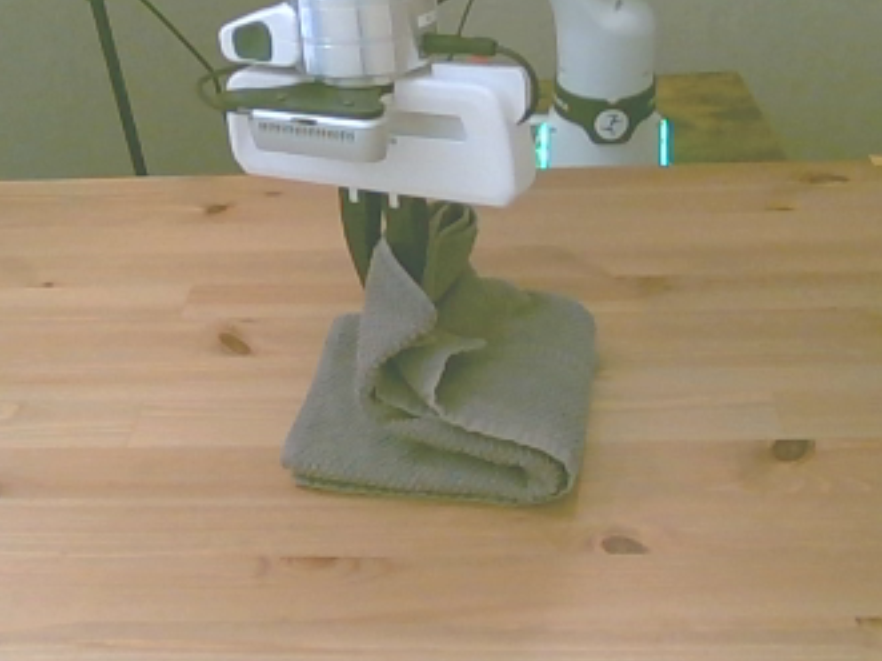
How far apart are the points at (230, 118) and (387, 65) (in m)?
0.132
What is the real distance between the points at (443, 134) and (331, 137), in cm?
7.8
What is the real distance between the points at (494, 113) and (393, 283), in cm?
15.2
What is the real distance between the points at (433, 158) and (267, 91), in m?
0.119
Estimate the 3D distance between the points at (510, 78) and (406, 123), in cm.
7.0
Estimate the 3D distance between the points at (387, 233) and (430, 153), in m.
0.073
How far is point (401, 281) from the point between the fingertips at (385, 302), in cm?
2.1
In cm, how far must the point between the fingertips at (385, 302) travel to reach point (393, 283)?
2.5
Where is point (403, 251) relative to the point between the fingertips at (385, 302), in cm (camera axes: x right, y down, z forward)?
1.3, -3.4, -2.2
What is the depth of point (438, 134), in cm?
60.5
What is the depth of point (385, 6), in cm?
57.4
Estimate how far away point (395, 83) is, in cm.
60.3
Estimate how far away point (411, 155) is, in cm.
61.9
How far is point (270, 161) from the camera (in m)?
0.671
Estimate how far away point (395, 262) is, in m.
0.674
